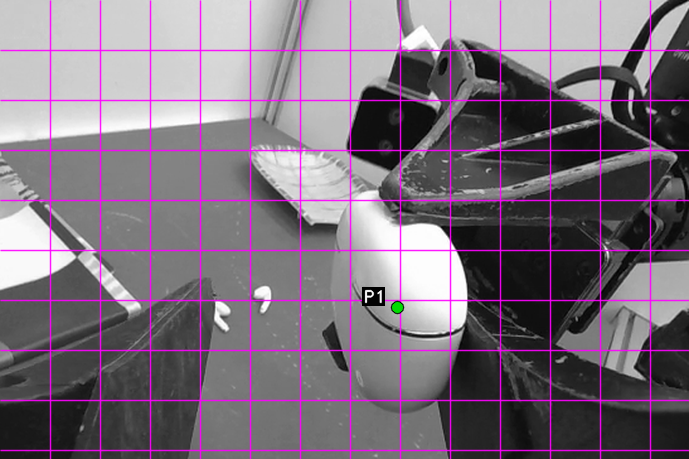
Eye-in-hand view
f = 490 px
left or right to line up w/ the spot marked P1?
Right
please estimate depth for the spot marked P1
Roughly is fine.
0.10 m
